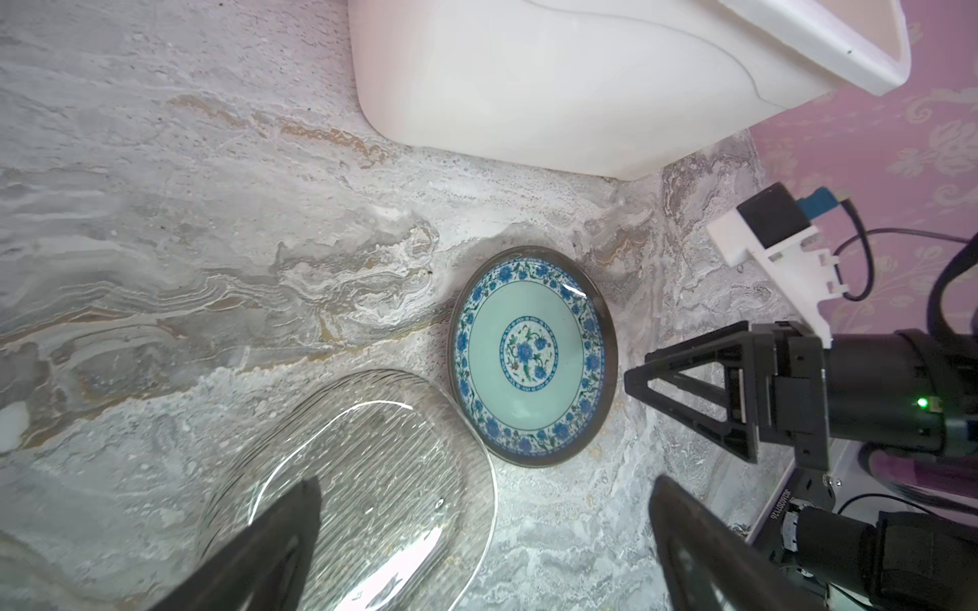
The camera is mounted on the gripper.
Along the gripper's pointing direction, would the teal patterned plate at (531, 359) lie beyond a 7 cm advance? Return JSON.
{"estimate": true}

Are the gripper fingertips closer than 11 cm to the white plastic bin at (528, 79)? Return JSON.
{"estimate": false}

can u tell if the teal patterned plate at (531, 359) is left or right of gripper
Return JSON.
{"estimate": "right"}

